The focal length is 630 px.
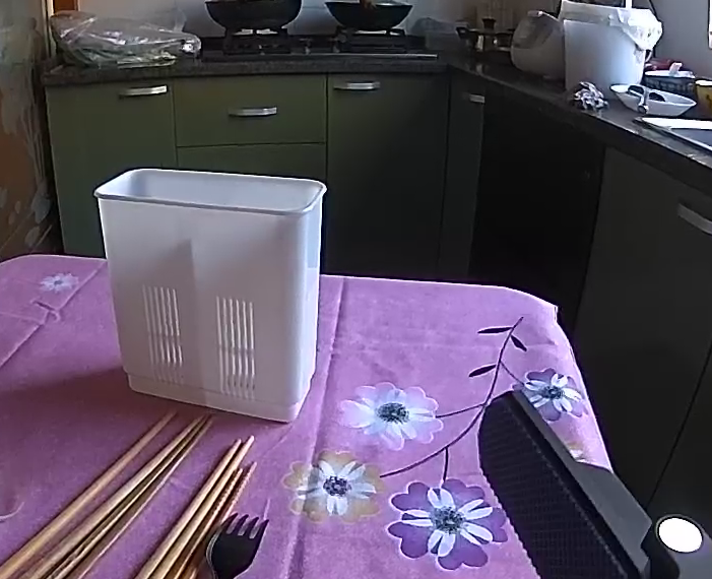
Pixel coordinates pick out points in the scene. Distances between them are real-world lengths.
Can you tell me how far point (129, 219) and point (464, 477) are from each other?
0.896 ft

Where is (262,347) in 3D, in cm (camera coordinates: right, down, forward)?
(-6.0, 3.8, 40.4)

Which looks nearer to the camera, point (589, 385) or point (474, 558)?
point (474, 558)

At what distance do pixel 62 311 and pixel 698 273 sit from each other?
0.89 metres

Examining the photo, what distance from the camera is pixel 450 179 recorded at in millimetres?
2014

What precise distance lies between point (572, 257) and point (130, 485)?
3.709ft

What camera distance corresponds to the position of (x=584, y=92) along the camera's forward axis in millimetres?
1212

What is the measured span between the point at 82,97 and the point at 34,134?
0.630ft

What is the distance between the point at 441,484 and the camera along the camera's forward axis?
0.39 m

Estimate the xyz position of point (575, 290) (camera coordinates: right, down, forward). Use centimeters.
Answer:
(47.5, 0.9, 129.3)

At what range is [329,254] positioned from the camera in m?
2.12

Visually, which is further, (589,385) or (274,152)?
(274,152)

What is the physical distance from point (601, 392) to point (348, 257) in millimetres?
1124

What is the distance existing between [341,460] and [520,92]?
1.26 metres

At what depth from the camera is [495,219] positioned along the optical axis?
169.1 cm

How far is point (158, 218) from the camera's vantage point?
37.2 centimetres

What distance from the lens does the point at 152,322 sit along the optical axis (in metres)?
0.41

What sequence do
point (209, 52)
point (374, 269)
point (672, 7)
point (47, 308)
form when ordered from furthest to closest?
point (374, 269), point (209, 52), point (672, 7), point (47, 308)

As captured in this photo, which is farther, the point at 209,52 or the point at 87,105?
the point at 209,52

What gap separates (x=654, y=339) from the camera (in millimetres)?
1018

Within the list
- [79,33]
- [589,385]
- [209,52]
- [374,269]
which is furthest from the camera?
[374,269]

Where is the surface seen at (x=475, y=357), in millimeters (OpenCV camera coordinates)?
(102, 57, 523)

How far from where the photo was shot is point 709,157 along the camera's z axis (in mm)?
892
